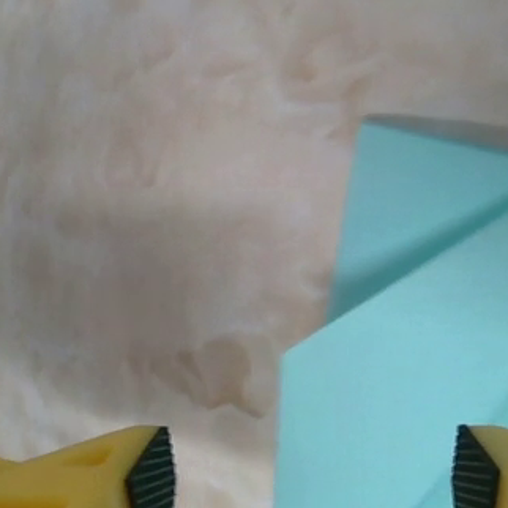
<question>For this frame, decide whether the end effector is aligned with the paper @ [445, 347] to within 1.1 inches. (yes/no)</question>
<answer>no</answer>
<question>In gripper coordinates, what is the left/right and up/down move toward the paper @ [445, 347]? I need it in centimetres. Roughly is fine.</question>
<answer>Right: 3 centimetres, then down: 2 centimetres.</answer>
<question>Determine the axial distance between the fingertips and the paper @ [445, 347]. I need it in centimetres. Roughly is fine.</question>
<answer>Approximately 5 centimetres.</answer>
